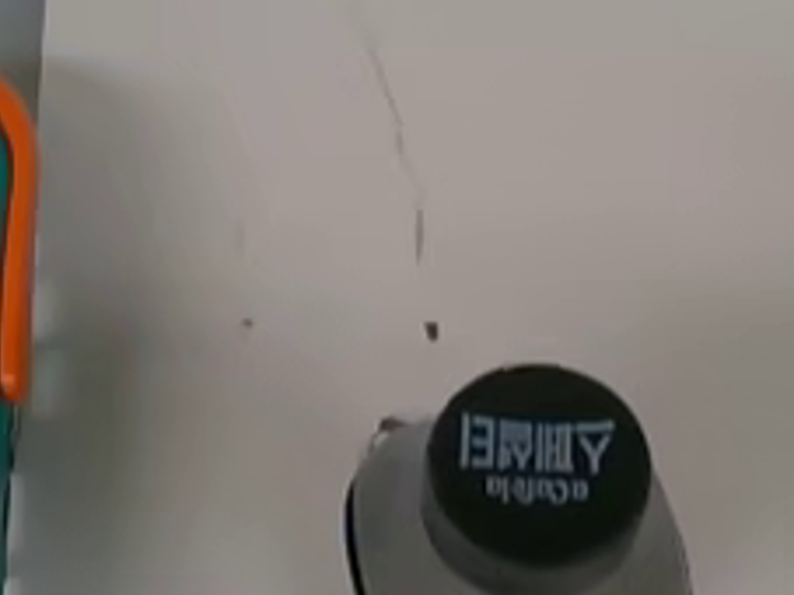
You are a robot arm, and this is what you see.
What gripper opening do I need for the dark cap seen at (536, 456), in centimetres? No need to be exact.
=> 4 centimeters
